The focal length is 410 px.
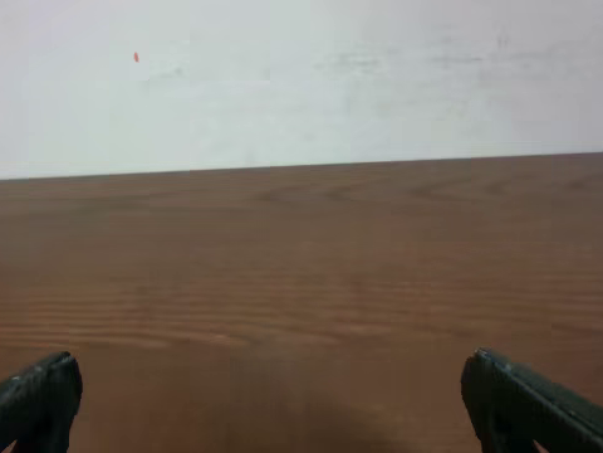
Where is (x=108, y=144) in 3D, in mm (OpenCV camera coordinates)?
(-278, -119, 568)

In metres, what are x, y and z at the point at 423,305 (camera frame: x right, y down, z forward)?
(0.104, 0.067, 0.356)

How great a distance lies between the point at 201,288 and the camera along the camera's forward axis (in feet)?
1.227

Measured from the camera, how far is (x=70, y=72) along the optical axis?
51.3 centimetres

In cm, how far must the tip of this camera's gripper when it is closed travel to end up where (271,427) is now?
19.0

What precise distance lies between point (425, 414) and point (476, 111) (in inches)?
18.03

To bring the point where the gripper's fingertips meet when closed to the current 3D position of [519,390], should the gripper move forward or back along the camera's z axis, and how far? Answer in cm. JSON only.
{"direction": "back", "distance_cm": 1.7}

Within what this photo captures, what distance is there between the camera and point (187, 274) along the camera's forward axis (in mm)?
393

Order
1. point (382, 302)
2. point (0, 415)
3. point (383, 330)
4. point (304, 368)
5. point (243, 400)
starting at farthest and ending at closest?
point (382, 302) → point (383, 330) → point (304, 368) → point (243, 400) → point (0, 415)

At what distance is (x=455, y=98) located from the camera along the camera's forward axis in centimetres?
57.5

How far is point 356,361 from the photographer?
0.304 metres

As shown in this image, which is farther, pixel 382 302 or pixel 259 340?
pixel 382 302

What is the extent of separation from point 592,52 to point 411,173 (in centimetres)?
27.7

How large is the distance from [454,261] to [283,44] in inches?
13.15

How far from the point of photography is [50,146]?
0.564 metres

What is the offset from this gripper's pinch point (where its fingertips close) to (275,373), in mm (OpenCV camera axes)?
(-11, 72, 199)

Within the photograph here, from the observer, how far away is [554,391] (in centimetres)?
7.3

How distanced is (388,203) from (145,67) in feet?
1.177

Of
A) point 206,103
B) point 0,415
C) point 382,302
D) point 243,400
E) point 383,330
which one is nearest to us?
point 0,415

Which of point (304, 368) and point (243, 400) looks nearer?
point (243, 400)

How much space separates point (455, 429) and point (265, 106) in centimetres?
44.2

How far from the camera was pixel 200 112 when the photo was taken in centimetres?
55.5

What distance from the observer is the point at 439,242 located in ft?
1.432

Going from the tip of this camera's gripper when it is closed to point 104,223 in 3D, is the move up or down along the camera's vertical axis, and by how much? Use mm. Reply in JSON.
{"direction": "up", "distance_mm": 38}

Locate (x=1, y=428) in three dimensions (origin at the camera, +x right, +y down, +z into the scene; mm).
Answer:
(-51, 34, 65)

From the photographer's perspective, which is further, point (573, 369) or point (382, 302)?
point (382, 302)

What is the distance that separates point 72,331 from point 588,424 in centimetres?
35.8
